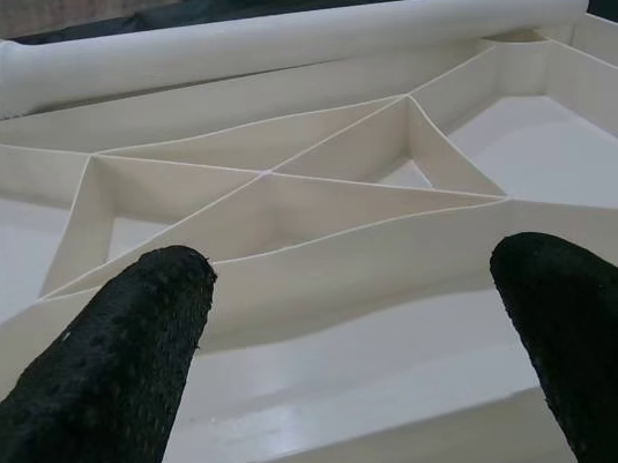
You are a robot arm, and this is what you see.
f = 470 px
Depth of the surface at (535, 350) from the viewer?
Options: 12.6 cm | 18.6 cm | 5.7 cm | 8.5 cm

8.5 cm

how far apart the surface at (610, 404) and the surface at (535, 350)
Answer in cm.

2.0 cm.

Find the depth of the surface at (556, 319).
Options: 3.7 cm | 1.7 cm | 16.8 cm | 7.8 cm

7.8 cm

